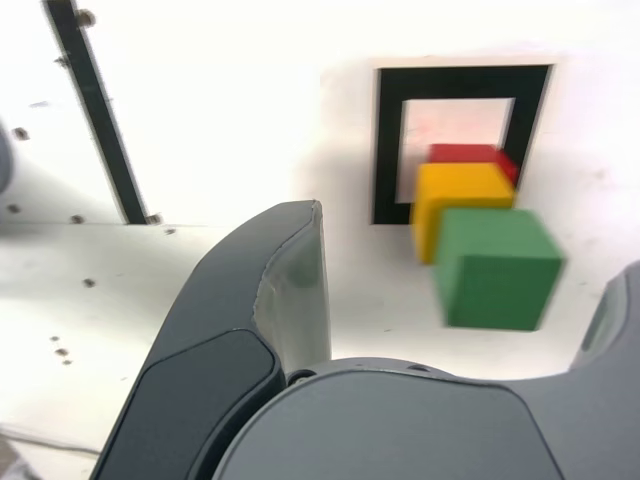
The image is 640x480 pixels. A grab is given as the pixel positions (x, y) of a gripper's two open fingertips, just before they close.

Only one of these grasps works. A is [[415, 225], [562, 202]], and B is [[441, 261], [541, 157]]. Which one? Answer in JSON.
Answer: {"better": "A", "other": "finger_hits_object"}

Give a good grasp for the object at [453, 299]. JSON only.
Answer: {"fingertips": [[399, 225], [571, 256]]}

